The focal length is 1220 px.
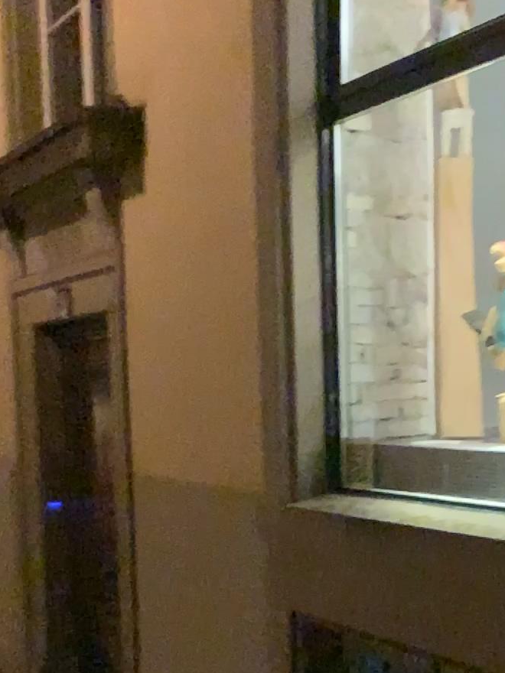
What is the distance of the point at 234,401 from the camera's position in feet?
15.3

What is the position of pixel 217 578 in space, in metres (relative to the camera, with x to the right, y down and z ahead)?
(-0.14, 0.96, 4.77)

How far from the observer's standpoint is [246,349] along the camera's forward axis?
462 centimetres

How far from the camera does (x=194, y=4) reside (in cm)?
472

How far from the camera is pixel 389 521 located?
3742mm

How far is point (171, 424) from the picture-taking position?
4.97 m

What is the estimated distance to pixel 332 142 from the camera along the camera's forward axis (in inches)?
176

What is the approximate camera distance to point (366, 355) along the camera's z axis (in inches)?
186

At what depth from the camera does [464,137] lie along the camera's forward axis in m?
4.61

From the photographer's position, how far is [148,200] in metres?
5.02
